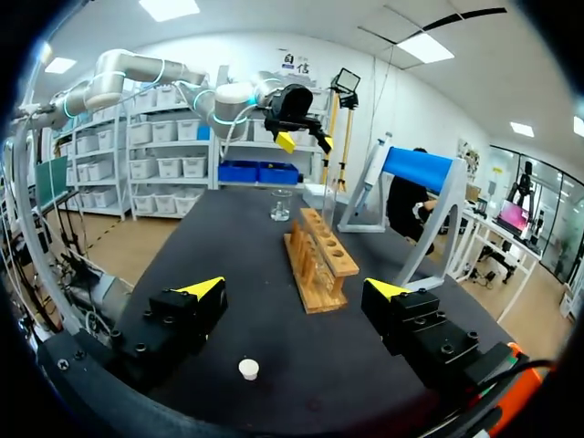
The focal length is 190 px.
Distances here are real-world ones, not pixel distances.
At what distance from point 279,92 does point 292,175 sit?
1.568 meters

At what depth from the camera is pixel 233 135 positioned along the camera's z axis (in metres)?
0.517

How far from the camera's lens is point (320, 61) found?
201.7 cm

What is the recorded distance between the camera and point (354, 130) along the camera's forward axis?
2.462 m

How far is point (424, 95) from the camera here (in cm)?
240.2

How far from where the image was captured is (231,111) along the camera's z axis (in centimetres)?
44.8

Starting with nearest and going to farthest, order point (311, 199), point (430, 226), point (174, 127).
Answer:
point (430, 226), point (311, 199), point (174, 127)

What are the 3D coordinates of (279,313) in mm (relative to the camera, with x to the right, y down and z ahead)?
(-25, 152, 267)

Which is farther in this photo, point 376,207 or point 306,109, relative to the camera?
point 376,207

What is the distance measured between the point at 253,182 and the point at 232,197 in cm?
124.5

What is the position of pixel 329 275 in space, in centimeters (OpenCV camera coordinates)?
(6.4, 11.5, 34.7)

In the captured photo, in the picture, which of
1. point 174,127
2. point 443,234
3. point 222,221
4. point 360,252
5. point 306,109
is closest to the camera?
point 306,109

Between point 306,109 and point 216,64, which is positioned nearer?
point 306,109

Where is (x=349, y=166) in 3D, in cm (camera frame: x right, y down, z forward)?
(78.0, -68.7, 265.6)

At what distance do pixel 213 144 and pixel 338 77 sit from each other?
4.665ft

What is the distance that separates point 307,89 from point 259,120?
161.3cm

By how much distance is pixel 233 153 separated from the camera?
233.6 centimetres

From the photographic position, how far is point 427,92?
238.4cm

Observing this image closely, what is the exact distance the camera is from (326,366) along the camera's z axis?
0.603ft

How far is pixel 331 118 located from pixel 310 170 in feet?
2.819

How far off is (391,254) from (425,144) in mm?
3404

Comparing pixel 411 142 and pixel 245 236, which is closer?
pixel 245 236

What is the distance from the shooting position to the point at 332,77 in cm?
213.1
